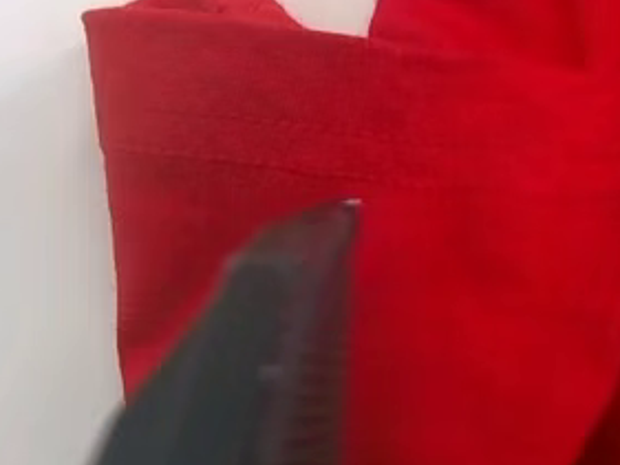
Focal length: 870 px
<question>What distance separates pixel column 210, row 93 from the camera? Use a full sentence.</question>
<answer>The depth of pixel column 210, row 93 is 11.5 cm.</answer>
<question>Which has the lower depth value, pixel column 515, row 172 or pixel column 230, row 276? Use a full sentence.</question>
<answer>Between pixel column 515, row 172 and pixel column 230, row 276, the lens is nearest to pixel column 230, row 276.</answer>
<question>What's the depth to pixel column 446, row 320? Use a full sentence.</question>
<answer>The camera is separated from pixel column 446, row 320 by 10.0 cm.</answer>
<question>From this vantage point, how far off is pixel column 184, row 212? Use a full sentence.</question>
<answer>The camera is separated from pixel column 184, row 212 by 11.5 cm.</answer>
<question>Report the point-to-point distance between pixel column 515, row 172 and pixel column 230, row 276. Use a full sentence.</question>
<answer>A string stretched from pixel column 515, row 172 to pixel column 230, row 276 would measure 4.3 cm.</answer>
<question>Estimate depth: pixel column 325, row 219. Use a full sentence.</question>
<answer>From the lens, pixel column 325, row 219 is about 8.4 cm away.</answer>
